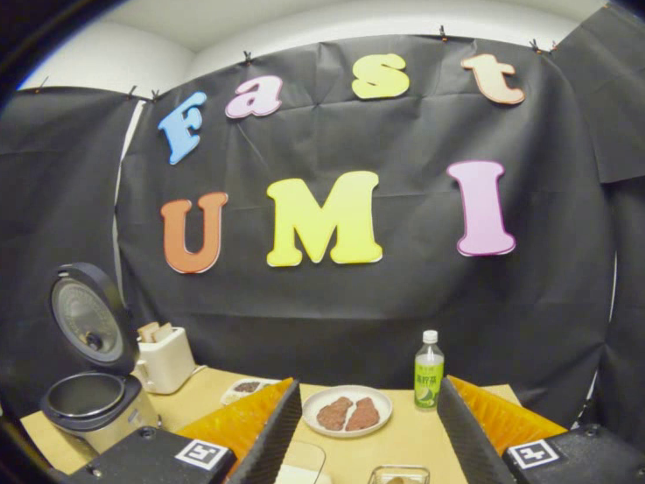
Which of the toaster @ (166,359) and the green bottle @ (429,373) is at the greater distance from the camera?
Looks like the toaster.
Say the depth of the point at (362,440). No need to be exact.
Somewhere near 15 inches.
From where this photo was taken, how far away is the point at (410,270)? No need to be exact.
About 28 inches from the camera.
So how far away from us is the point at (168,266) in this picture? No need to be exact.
Maybe 36 inches.
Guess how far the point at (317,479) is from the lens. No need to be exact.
I'd estimate 10 inches.
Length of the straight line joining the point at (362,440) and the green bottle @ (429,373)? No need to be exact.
It's about 8 inches.
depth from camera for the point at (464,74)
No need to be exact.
The point at (464,74) sits about 28 inches away.
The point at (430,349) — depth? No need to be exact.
Estimated at 19 inches.
